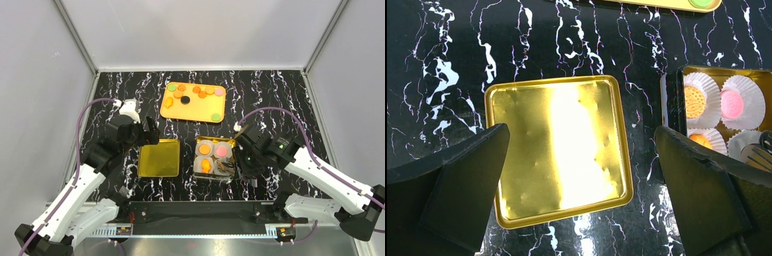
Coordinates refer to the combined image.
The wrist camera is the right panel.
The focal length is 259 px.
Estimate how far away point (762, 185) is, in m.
0.064
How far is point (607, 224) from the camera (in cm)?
34.2
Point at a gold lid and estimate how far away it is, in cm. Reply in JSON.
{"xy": [554, 147], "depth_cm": 33.6}
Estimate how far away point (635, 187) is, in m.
0.357
